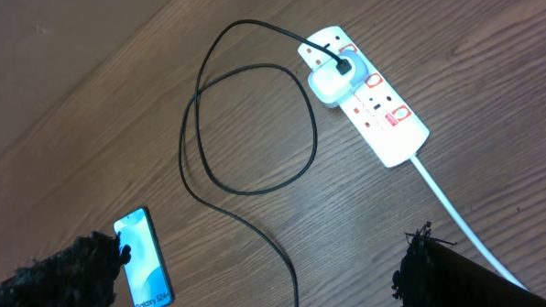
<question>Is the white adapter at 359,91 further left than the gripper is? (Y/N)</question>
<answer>N.</answer>
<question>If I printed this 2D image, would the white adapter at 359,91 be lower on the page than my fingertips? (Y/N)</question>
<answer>N.</answer>
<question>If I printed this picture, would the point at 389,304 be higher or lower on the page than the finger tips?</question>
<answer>Lower.</answer>
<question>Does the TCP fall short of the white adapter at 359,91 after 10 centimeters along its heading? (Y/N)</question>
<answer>Y.</answer>
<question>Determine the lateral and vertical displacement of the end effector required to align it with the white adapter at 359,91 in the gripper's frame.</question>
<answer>11.9 centimeters to the right and 2.8 centimeters down.</answer>
